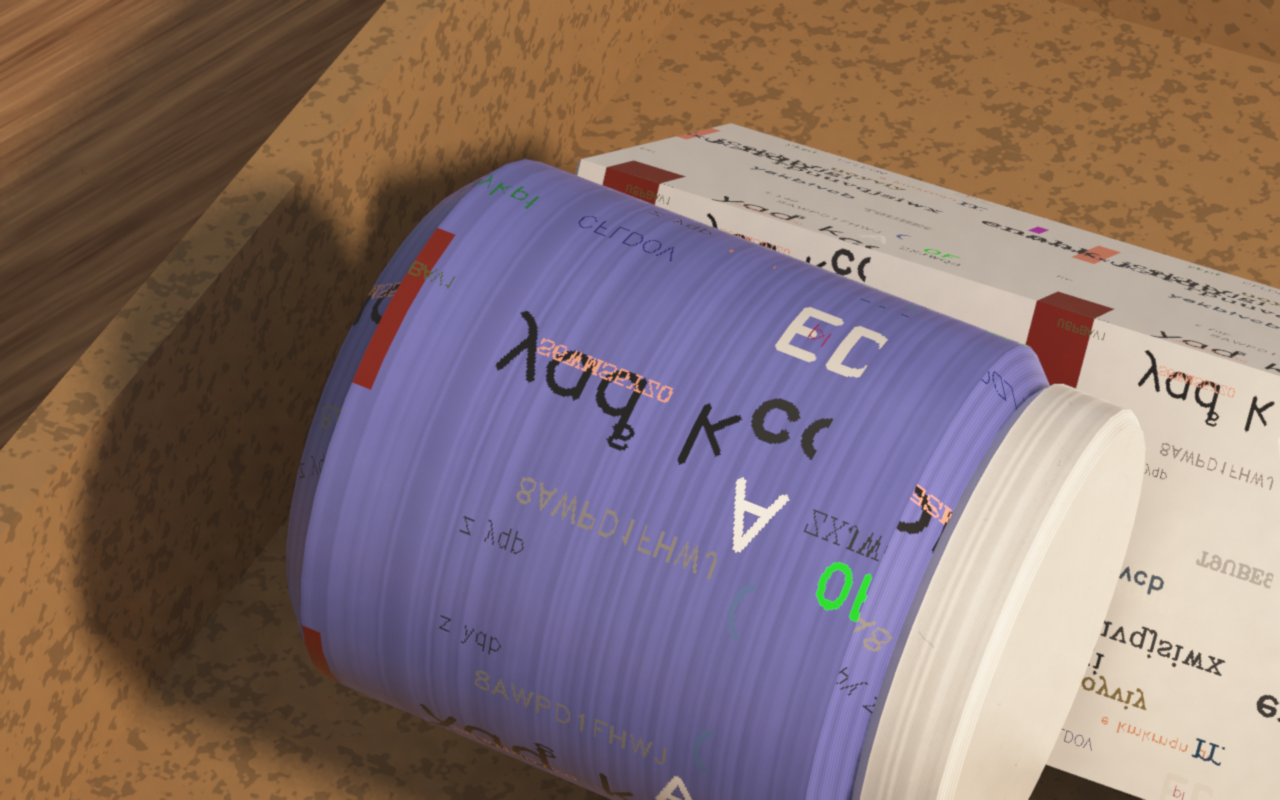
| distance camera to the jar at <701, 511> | 22.1 inches. |
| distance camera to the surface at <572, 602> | 22.4 inches. |
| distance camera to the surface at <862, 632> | 21.8 inches. |
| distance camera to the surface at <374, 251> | 28.9 inches. |
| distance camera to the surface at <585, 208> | 23.4 inches. |
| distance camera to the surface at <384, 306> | 22.8 inches. |
